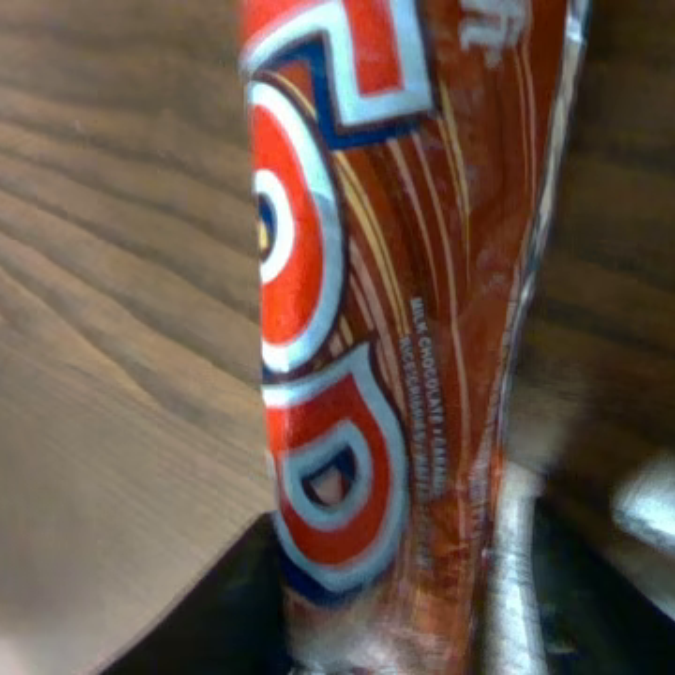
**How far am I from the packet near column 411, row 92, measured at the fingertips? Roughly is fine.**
roughly 3 in

